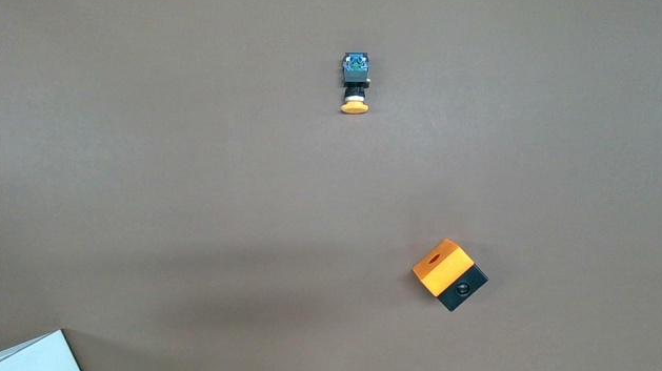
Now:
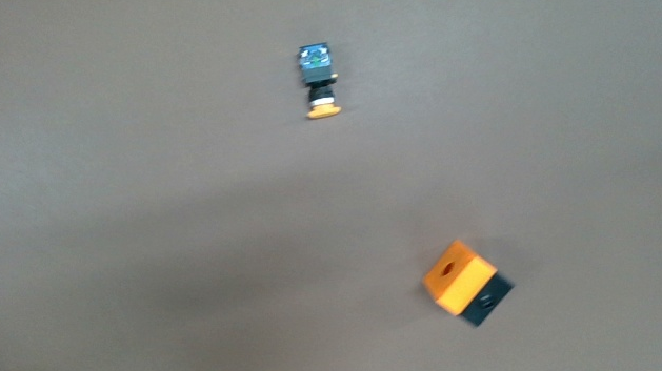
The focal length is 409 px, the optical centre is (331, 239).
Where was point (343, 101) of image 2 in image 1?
[372, 103]
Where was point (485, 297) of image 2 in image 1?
[462, 286]
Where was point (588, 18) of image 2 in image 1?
[581, 74]
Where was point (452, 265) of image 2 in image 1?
[438, 255]
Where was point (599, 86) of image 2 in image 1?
[584, 130]
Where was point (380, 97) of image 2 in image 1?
[402, 106]
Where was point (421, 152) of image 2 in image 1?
[428, 158]
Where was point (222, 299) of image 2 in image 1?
[237, 252]
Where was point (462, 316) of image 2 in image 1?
[439, 299]
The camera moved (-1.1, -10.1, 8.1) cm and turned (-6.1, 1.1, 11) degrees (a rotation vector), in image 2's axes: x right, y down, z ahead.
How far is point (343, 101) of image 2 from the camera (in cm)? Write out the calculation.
In image 1: (372, 103)
Lens distortion: small
Corrected for the turn = (372, 103) rotated by (6.1, -1.1, -11) degrees = (334, 48)
Parallax in y = 48 - 101 = -53 px
Pixels from centre = 48 - 239 = -191 px
Depth = (focal length * move down - pixels from centre * move ahead) / parallax = (409 * (-10.1) - (-191) * 8.1) / (-53) = (-4130.9 - (-1547.1)) / (-53) = -2583.8 / (-53) = 48.8 cm
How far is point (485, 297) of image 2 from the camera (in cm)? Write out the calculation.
In image 1: (462, 286)
Lens distortion: small
Corrected for the turn = (462, 286) rotated by (6.1, -1.1, -11) degrees = (455, 218)
Parallax in y = 218 - 297 = -79 px
Pixels from centre = 218 - 239 = -21 px
Depth = (focal length * move down - pixels from centre * move ahead) / parallax = (409 * (-10.1) - (-21) * 8.1) / (-79) = (-4130.9 - (-170.1)) / (-79) = -3960.8 / (-79) = 50.1 cm
